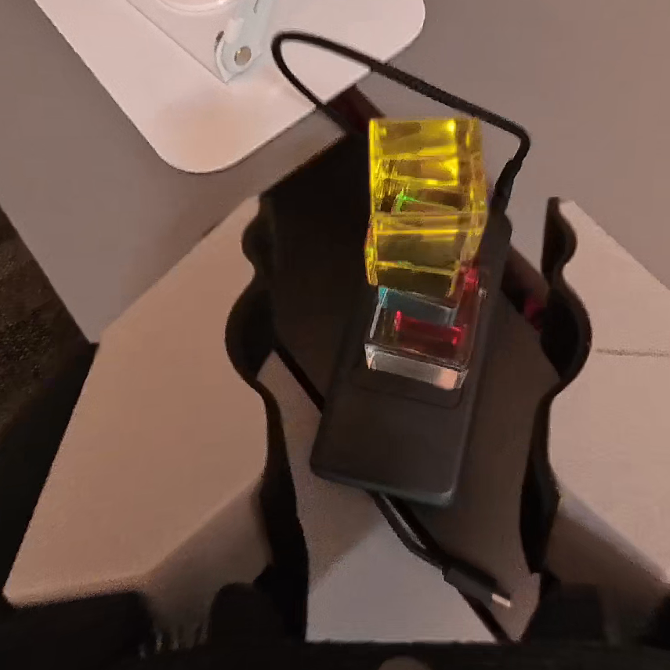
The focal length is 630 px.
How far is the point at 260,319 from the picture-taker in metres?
0.111

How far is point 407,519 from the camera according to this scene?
0.263 metres

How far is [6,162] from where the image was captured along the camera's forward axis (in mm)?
339

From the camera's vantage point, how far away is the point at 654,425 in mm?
76

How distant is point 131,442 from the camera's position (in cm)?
8.3

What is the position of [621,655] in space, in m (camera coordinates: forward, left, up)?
(0.054, -0.024, -0.026)

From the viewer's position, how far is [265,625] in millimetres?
63

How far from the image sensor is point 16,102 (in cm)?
35.0

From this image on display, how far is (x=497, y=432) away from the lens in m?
0.267

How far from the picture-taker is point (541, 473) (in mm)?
73
